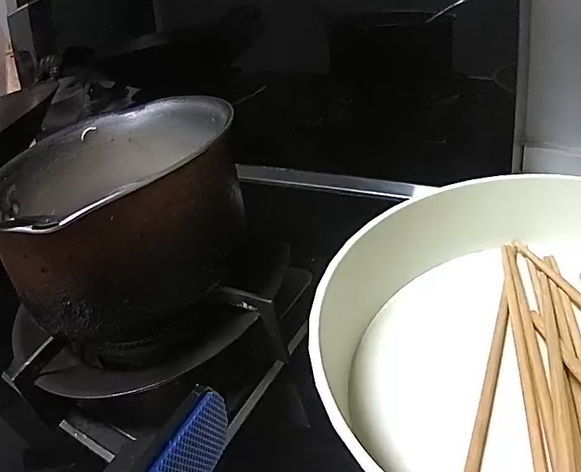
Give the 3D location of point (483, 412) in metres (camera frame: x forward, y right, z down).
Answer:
(0.225, 0.097, 0.092)

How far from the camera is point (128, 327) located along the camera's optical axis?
10.80 inches

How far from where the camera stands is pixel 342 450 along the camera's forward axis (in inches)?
9.74

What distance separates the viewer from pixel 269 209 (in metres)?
0.52

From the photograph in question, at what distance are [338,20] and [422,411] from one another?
1.204ft

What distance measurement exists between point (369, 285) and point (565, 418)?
14.4 cm

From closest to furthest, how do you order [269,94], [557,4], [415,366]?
[415,366], [557,4], [269,94]

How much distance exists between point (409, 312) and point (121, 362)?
0.640ft

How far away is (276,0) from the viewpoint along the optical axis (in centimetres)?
46.9

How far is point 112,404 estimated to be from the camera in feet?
0.95

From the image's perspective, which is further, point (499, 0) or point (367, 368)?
point (499, 0)

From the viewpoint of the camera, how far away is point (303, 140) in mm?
542

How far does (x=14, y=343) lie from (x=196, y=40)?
399mm

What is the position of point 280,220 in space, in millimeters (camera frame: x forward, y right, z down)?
(495, -11, -15)

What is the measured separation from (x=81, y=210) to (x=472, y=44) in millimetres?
341

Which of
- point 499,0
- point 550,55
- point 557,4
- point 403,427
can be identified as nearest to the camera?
point 403,427

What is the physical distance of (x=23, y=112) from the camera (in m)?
0.52

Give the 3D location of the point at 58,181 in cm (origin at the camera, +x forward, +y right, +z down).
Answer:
(37.1, -19.6, -4.5)

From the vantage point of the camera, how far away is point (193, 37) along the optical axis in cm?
55.6

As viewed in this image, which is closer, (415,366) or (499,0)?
(415,366)

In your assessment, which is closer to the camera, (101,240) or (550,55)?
(101,240)

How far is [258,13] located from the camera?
48.9 cm

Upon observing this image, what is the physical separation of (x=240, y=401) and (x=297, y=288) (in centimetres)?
11.2
